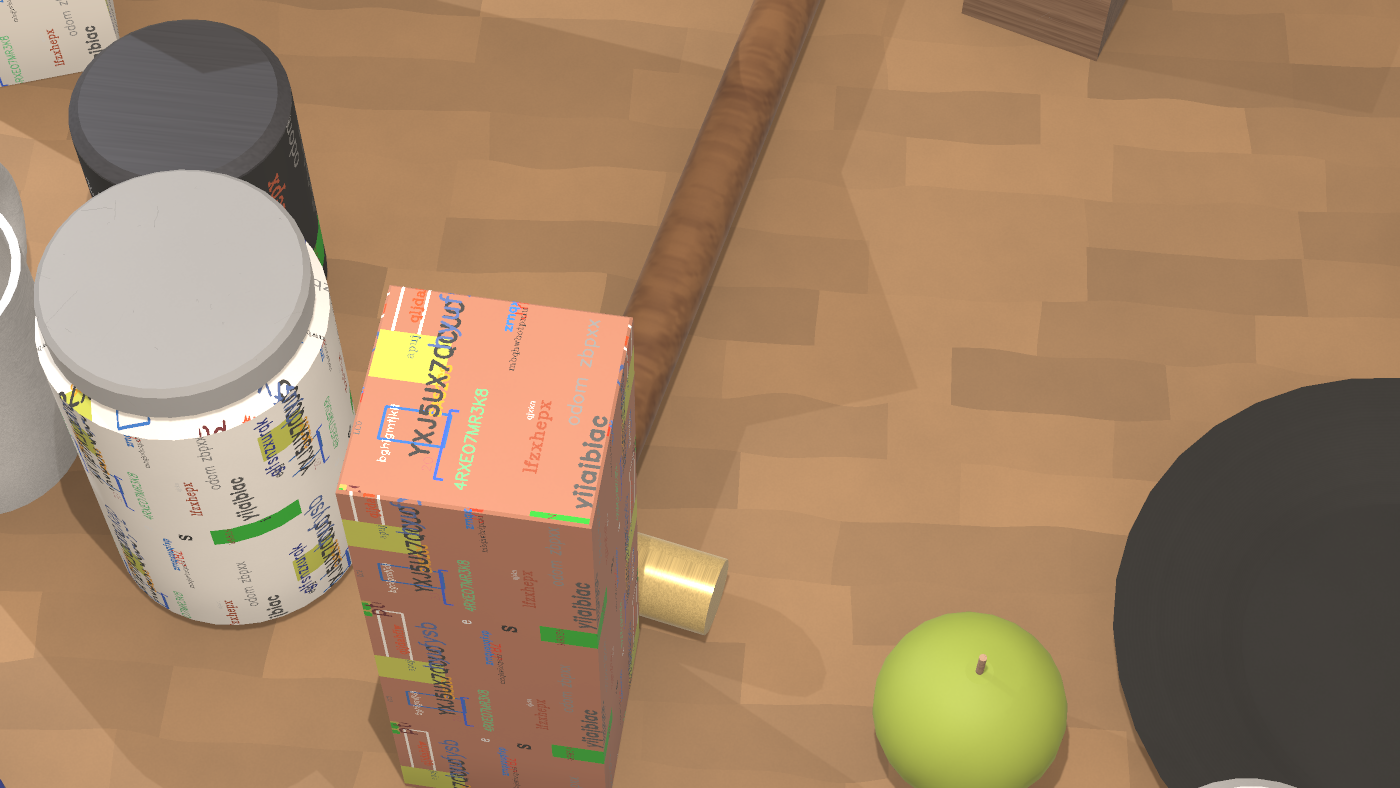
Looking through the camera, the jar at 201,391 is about 70 centimetres away.
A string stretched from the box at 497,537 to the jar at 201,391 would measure 12 centimetres.
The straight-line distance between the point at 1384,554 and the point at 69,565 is 46 centimetres.
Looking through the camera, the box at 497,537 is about 64 centimetres away.
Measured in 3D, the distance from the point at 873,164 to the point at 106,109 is 29 centimetres.
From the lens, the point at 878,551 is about 85 centimetres away.
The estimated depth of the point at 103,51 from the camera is 82 centimetres.
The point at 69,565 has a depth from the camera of 84 centimetres.
